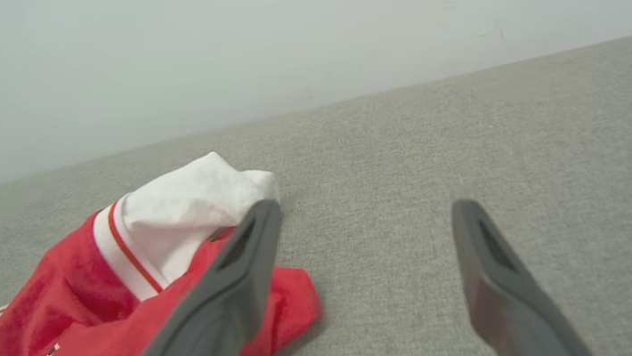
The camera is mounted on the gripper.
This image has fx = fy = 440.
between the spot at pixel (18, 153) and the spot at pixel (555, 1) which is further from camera the spot at pixel (18, 153)
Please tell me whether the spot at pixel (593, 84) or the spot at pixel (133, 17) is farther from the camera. the spot at pixel (133, 17)
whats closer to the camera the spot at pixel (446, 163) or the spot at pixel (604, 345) the spot at pixel (604, 345)
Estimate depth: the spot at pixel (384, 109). 15.9 inches
